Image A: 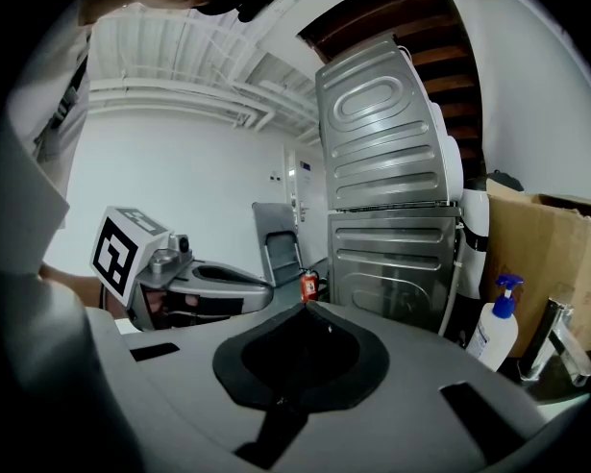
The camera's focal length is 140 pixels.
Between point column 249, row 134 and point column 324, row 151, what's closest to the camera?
It looks like point column 324, row 151 is nearer.
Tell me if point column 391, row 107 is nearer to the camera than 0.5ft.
Nope
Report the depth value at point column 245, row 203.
Roughly 5.9ft.
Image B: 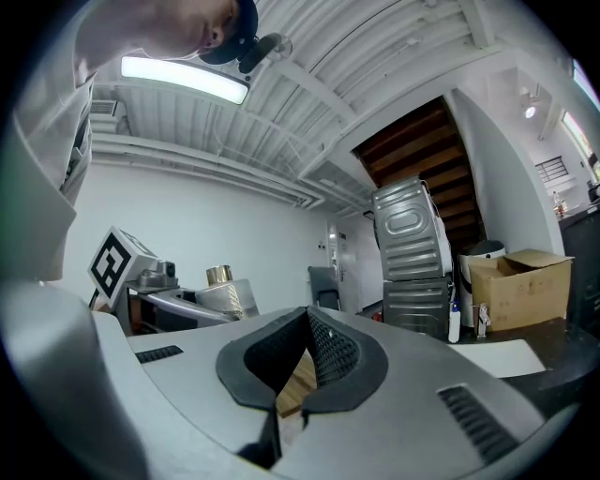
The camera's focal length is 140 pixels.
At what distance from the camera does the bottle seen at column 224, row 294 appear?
Maybe 0.4ft.
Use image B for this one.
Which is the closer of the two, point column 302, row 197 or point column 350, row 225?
Point column 302, row 197 is nearer the lens.
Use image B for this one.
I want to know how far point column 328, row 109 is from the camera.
Around 3.9ft.
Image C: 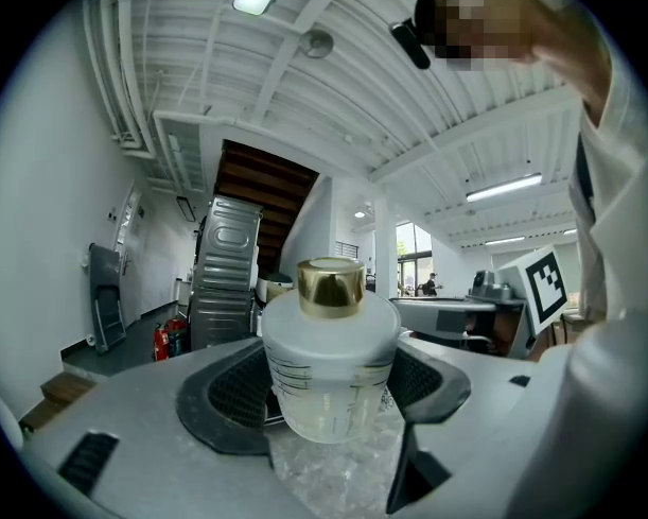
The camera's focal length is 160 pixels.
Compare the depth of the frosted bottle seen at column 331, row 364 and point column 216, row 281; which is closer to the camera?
The closer one is the frosted bottle seen at column 331, row 364.
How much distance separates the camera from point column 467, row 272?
Roughly 14.9ft from the viewpoint.
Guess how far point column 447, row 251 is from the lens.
Depth: 17.2ft.
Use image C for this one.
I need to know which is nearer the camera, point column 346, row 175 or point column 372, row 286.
Going with point column 346, row 175.
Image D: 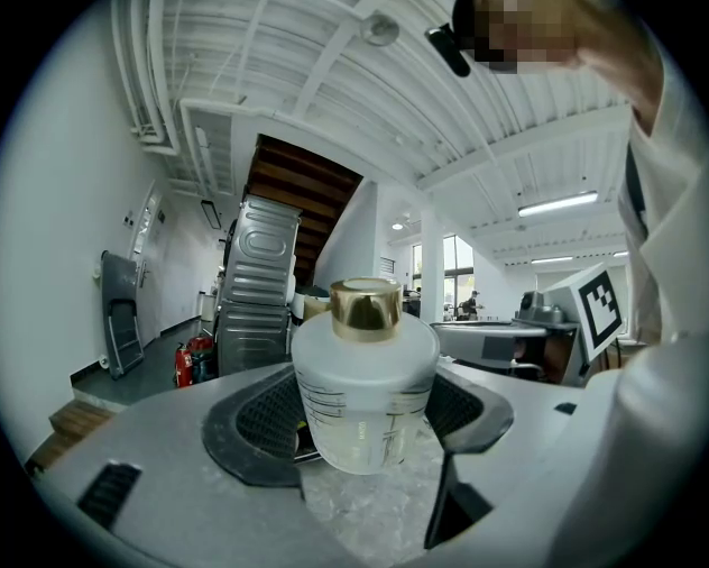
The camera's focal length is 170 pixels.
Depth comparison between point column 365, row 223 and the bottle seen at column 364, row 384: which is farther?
Point column 365, row 223 is the farther one.
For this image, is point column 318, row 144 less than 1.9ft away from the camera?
Nope
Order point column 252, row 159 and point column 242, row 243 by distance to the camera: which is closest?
Point column 242, row 243, I think.
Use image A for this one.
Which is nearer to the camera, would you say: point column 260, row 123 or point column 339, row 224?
Point column 339, row 224 sits closer.
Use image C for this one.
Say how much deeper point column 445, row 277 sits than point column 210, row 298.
13.1ft behind.
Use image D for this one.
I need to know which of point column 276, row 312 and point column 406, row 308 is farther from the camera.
Point column 406, row 308 is further away.
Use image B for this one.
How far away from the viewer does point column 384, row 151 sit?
4.9ft.
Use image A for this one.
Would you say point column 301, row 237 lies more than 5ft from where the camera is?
Yep
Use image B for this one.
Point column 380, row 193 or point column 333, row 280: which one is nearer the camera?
Point column 380, row 193 is closer to the camera.
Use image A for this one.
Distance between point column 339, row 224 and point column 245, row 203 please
They're about 4.9ft apart.
